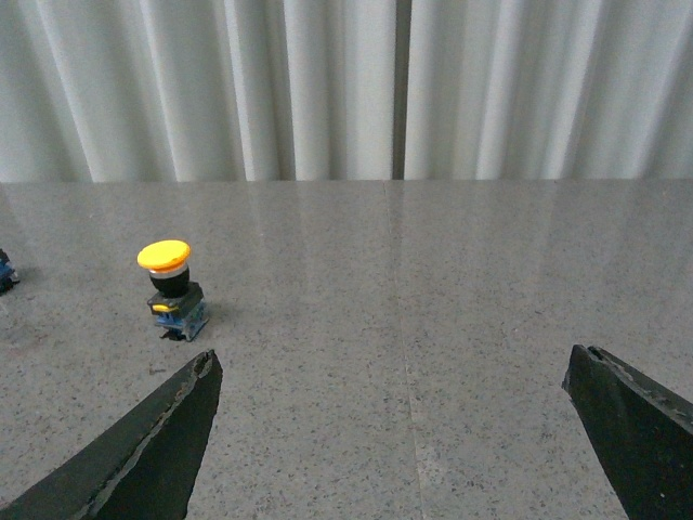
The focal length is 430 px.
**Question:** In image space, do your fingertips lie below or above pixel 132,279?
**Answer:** Below

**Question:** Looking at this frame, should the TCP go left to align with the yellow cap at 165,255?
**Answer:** Yep

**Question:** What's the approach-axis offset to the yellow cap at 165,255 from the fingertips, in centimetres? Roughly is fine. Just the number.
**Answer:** 21

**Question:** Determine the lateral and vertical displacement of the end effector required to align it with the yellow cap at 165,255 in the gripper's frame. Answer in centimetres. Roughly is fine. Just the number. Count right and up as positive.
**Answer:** (-15, -9)

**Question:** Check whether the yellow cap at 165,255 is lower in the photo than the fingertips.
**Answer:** Nope

